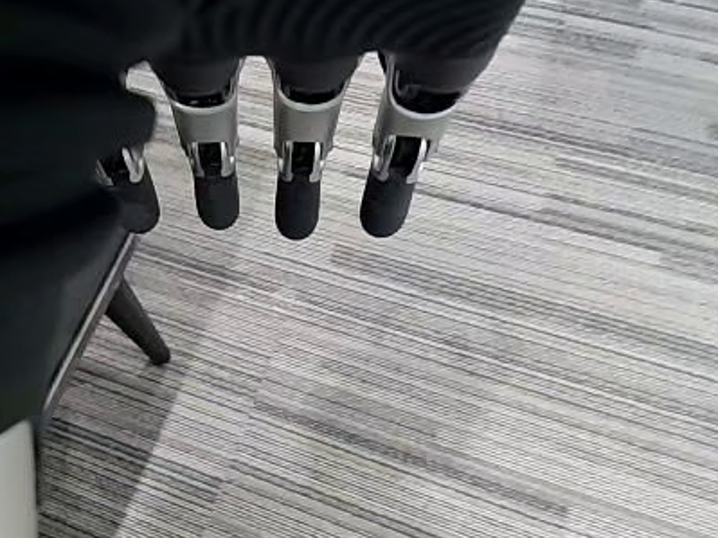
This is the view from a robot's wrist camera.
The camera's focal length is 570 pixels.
Query: How far does the camera sit from the surface at (x=288, y=339), in metres?
Result: ~0.65 m
Query: Estimate how far from the lens the surface at (x=697, y=80) is. Answer in metres.
Result: ~0.87 m
Query: What is the true 3D distance from the surface at (x=288, y=339) to the surface at (x=585, y=85), in metres?
Result: ~0.52 m
Query: Please compute the straight-line distance between the surface at (x=697, y=80) and the surface at (x=306, y=164). Answer in metres.
Result: ~0.86 m
